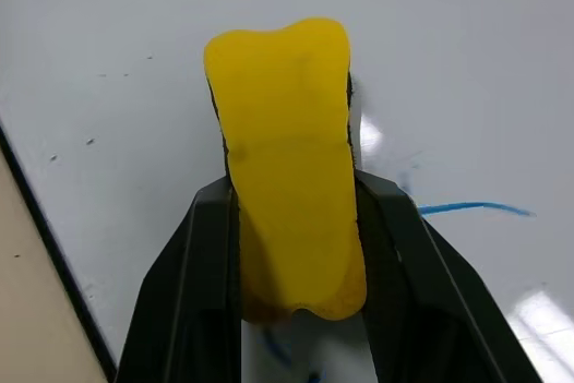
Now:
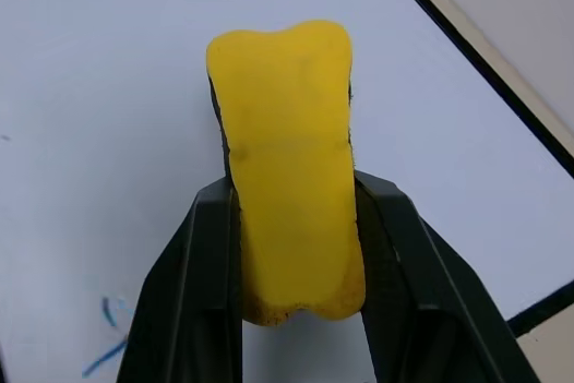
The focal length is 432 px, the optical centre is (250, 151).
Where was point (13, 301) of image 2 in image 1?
hidden
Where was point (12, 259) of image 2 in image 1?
[128, 271]
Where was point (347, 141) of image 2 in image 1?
moved
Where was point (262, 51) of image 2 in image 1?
moved
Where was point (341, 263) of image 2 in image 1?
moved
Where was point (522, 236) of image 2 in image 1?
out of view
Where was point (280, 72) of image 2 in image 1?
moved
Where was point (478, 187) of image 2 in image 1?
out of view
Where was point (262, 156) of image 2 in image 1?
moved
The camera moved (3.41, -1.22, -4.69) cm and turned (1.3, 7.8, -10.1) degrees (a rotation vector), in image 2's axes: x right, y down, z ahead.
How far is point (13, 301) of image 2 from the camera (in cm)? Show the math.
Same point in image 1: hidden, so can't triangulate
Estimated depth ≈ 16.0 cm
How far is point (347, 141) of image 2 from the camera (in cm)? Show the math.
Same point in image 1: it moved, so can't triangulate
Estimated depth ≈ 9.2 cm
